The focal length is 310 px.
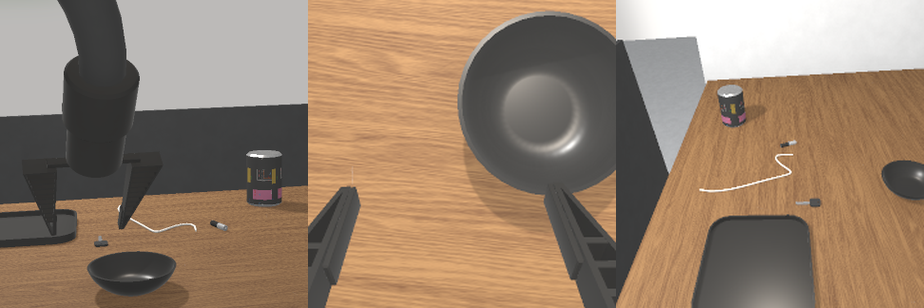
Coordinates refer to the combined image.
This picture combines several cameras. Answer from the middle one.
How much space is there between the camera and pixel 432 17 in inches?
9.22

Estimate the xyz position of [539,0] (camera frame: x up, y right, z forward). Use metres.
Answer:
(0.120, 0.060, 0.236)

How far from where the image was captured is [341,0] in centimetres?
23.2

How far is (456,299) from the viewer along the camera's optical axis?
0.769 ft

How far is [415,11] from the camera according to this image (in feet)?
0.768

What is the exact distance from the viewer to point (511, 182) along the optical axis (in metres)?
0.202

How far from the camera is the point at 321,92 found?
0.761 ft

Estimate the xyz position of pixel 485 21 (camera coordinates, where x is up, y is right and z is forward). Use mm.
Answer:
(103, 18, 235)

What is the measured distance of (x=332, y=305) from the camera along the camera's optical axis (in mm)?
232

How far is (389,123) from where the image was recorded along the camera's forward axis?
233 millimetres

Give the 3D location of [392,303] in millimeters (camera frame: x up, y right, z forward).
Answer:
(-110, -52, 233)

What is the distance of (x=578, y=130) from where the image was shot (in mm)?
232
